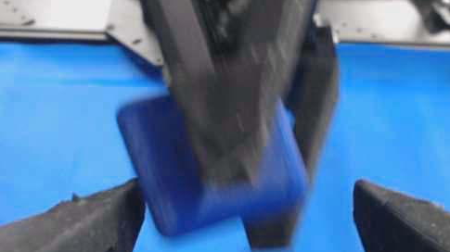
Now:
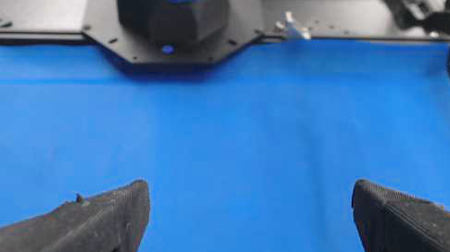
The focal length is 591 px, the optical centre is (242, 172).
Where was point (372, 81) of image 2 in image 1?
[400, 87]
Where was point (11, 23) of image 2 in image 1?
[34, 21]
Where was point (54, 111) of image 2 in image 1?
[75, 112]
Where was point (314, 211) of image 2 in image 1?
[338, 222]
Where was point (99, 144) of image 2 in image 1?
[120, 147]
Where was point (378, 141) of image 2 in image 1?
[405, 150]
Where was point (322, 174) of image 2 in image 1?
[347, 183]
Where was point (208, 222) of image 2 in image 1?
[229, 231]
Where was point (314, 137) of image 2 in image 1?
[339, 144]
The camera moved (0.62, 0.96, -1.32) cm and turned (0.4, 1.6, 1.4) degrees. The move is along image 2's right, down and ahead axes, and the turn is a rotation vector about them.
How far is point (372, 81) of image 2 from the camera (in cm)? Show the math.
In image 1: (400, 87)
Lens distortion: small
With the camera's turn undone = (400, 87) rotated by (-0.4, -1.6, -1.4) degrees = (380, 88)
Disparity in x = 380 - 372 = 8 px, too small to triangulate
Estimated depth: about 65.2 cm
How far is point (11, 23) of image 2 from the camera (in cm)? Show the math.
In image 1: (34, 21)
Lens distortion: small
With the camera's turn undone = (34, 21) rotated by (-0.4, -1.6, -1.4) degrees = (12, 29)
Disparity in y = 29 - 23 = 6 px, too small to triangulate
Estimated depth: about 67.4 cm
